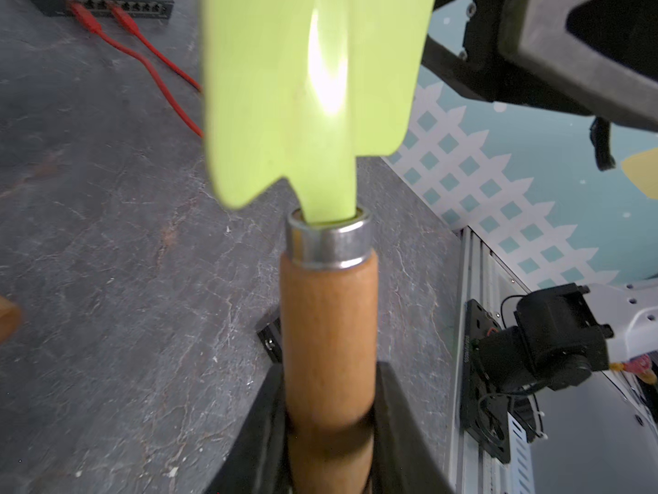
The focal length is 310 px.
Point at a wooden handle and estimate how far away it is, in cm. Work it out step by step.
Location: (345, 385)
Edge pixels: (284, 372), (375, 372)
Apparent span = 375 − 284 = 91 px
True span ≈ 1.9 cm
Depth = focal length × true span ÷ apparent span = 310 × 1.9 ÷ 91 = 6.5 cm
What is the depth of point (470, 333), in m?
0.44
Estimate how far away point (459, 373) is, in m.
0.39
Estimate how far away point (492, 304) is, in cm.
53.3
